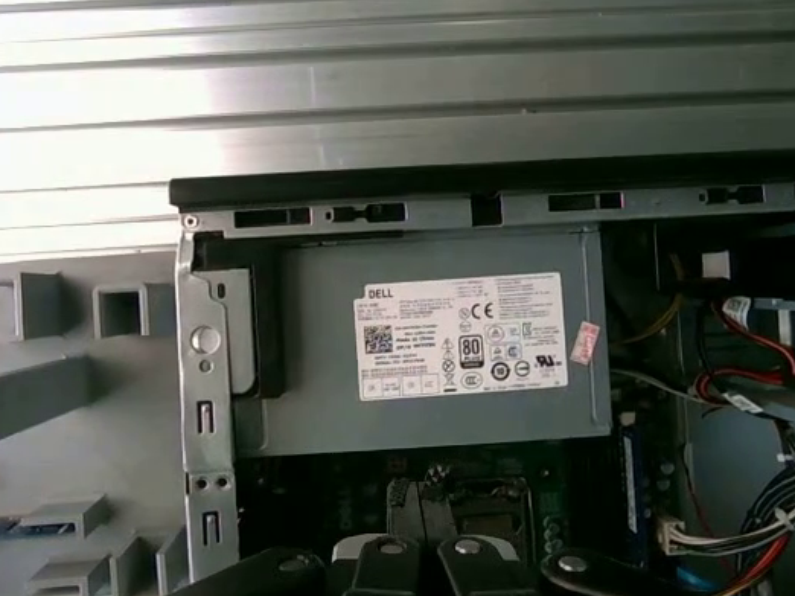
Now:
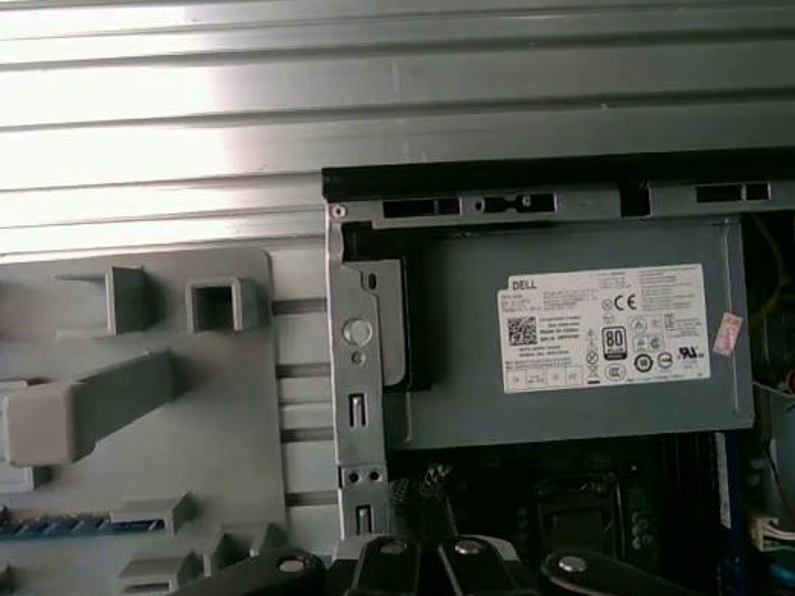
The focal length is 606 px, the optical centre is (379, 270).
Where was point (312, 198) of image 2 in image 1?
hidden
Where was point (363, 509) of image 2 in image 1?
[210, 516]
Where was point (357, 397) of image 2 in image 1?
[205, 404]
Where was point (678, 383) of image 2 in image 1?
[535, 391]
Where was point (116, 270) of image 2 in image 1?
[25, 276]
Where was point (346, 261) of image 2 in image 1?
[195, 271]
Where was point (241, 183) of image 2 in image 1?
[161, 189]
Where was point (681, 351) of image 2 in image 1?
[538, 359]
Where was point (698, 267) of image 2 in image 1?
[556, 275]
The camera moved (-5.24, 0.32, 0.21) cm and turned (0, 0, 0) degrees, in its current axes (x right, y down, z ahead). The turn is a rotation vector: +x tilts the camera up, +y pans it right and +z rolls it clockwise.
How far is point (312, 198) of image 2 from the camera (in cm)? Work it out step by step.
In image 1: hidden, so can't triangulate
Depth ~ 37.8 cm
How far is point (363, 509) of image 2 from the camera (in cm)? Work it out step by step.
In image 1: (210, 516)
Lens distortion: small
Corrected for the turn = (210, 516) rotated by (0, 0, 0) degrees = (210, 516)
Disparity in x = 210 - 363 = -153 px
Pixels from centre = 210 - 379 = -169 px
Depth = (focal length * move right - pixels from centre * move ahead) / disparity = (606 * (-5.24) - (-169) * 0.21) / (-153) = (-3175.44 - (-35.49)) / (-153) = -3139.95 / (-153) = 20.5 cm
